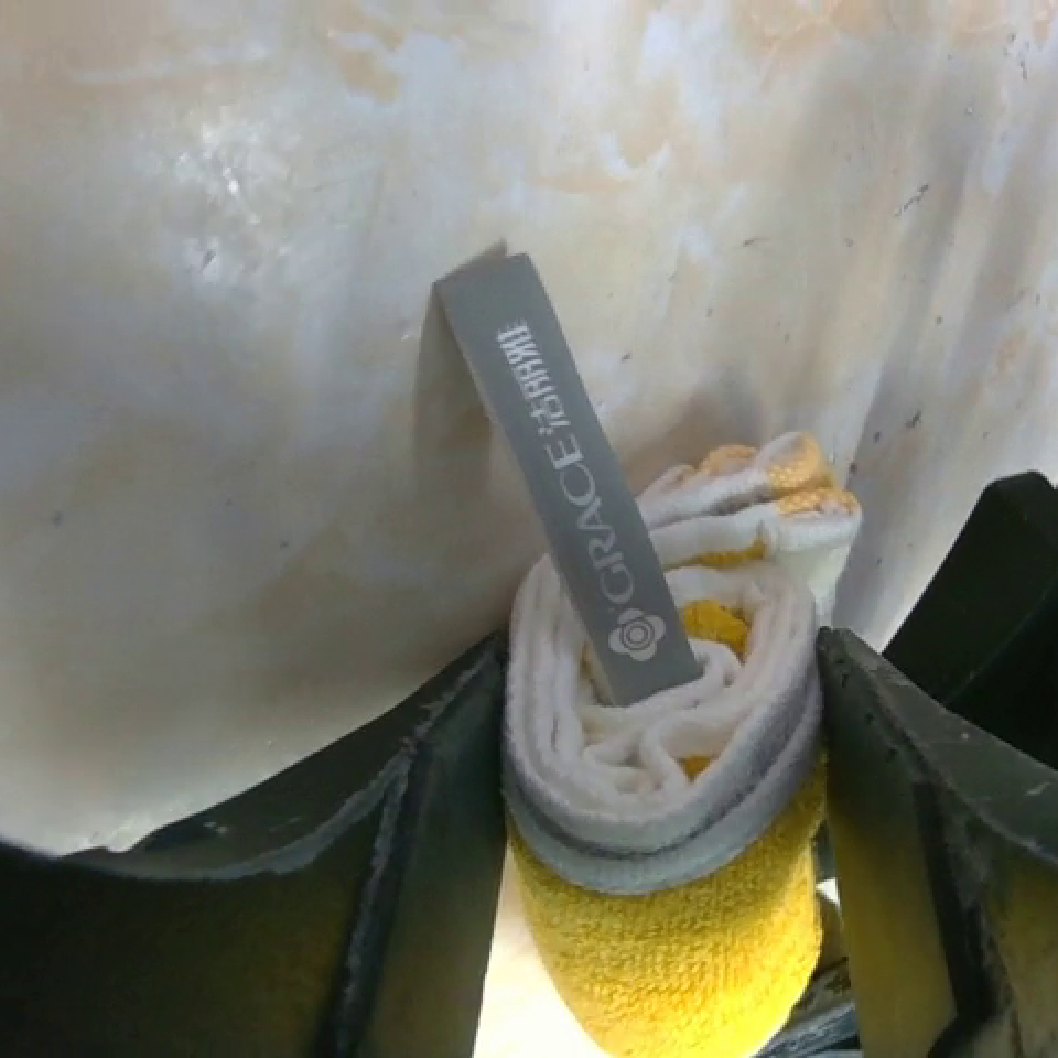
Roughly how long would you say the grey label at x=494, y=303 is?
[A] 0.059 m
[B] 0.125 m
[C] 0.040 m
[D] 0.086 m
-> A
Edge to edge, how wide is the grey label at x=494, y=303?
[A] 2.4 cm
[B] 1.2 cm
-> B
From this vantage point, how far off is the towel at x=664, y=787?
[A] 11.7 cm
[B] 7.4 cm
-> A
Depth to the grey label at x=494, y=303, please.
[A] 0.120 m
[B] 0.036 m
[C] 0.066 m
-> A
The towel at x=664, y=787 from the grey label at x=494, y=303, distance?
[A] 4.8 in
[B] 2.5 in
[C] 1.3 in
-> B
